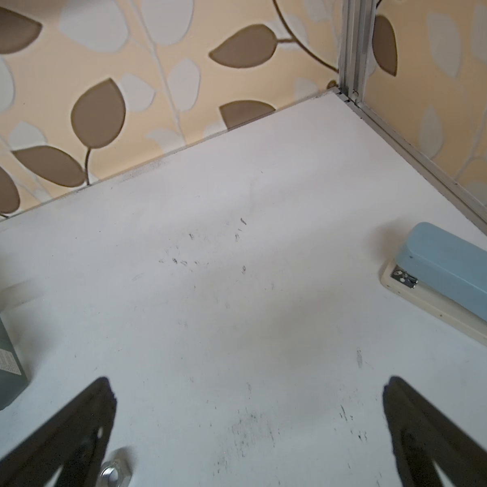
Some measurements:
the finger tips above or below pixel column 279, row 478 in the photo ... Above.
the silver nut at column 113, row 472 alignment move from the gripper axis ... Left by 4.4 inches; down by 7.1 inches.
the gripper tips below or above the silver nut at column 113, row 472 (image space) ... Above.
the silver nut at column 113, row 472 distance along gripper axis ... 2.4 inches.
